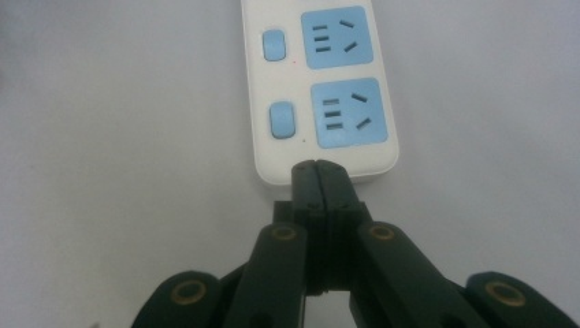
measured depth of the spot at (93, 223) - 17.1cm.
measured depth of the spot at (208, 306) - 5.3cm.
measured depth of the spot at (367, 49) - 15.4cm.
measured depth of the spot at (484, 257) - 16.0cm.
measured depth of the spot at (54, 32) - 19.6cm.
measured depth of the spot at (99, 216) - 17.1cm.
